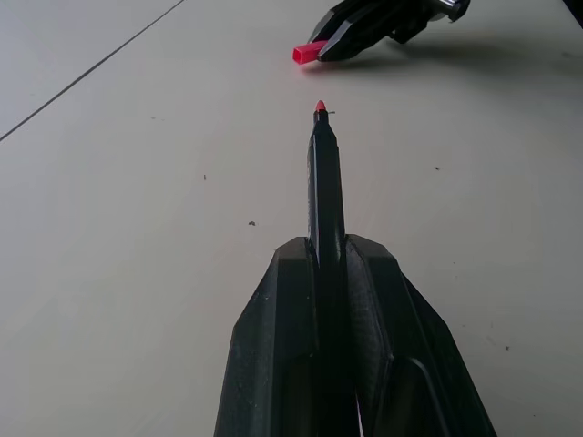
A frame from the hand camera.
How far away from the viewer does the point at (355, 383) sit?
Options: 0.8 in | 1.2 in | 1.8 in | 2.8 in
2.8 in
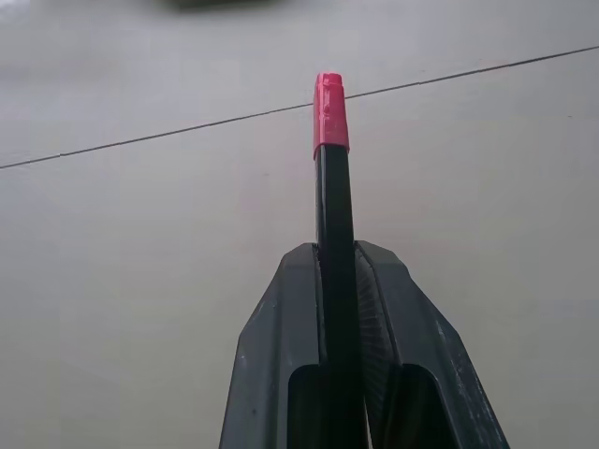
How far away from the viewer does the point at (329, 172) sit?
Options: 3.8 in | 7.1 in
3.8 in
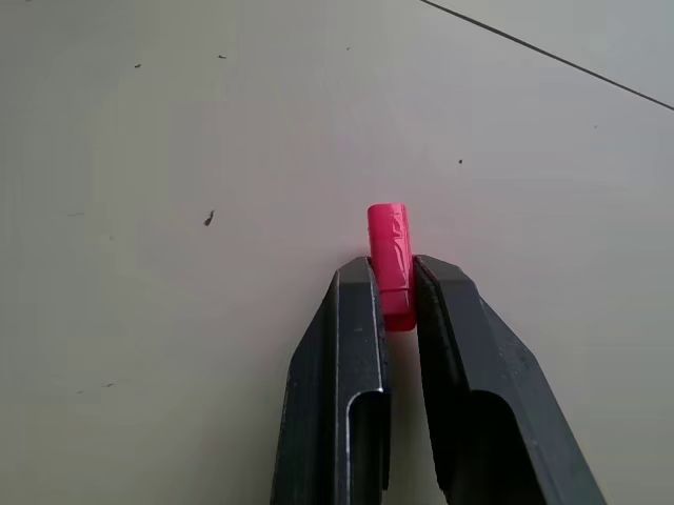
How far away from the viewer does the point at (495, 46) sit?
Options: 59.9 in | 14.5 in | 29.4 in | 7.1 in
7.1 in
